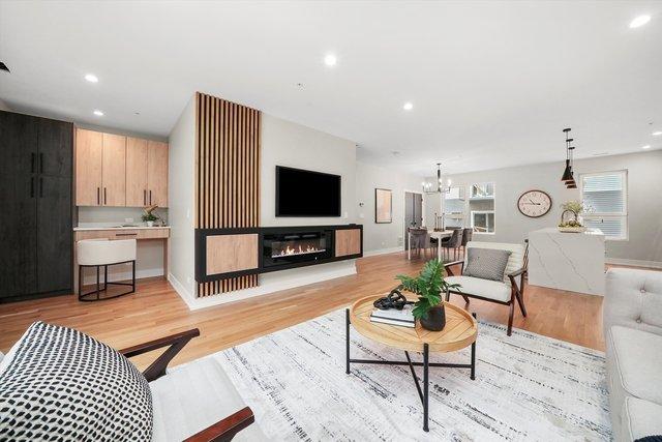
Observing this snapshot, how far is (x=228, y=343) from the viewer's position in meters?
2.34

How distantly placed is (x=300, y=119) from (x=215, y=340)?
3240 millimetres

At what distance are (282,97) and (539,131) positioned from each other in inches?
180

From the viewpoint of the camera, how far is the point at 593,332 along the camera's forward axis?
8.38 ft

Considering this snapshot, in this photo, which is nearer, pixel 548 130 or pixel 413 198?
pixel 548 130

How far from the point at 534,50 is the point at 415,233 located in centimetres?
511

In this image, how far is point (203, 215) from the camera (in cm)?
323

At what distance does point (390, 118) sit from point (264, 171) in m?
2.14

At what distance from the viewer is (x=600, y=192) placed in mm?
6496

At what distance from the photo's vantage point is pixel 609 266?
5871 millimetres

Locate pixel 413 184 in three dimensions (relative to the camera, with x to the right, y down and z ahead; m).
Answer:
(2.96, -1.31, 9.05)

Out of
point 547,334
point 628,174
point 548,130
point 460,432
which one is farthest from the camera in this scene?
point 628,174

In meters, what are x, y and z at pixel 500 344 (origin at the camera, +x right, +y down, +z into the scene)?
(1.55, 1.13, 2.31)

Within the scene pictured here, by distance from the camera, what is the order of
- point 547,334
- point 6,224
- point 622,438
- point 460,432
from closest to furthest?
point 622,438 < point 460,432 < point 547,334 < point 6,224

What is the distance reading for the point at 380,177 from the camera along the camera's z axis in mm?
7672

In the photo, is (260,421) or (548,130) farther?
(548,130)

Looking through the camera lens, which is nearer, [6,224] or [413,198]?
[6,224]

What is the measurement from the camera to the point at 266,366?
199 centimetres

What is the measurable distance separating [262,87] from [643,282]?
3810 millimetres

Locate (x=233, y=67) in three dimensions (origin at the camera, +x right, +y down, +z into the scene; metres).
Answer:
(-1.02, -1.60, 2.63)

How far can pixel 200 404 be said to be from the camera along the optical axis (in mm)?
1053

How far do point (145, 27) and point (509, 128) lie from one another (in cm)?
522

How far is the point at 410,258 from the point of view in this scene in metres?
6.84
